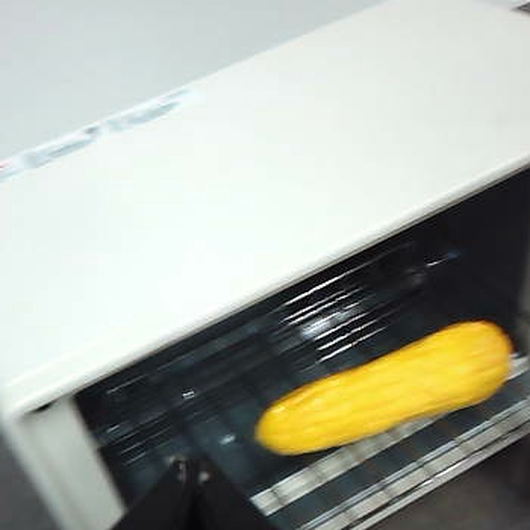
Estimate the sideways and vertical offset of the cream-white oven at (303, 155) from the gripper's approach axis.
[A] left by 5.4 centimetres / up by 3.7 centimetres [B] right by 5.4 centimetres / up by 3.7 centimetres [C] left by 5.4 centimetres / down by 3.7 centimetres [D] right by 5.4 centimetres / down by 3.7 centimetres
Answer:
[B]
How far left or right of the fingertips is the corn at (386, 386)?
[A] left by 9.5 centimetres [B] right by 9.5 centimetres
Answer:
[B]
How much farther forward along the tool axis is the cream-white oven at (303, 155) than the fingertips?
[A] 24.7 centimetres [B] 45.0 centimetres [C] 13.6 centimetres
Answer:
[A]
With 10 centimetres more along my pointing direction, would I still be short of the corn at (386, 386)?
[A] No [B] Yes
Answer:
[B]
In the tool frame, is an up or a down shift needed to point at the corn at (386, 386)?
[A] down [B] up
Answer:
[A]
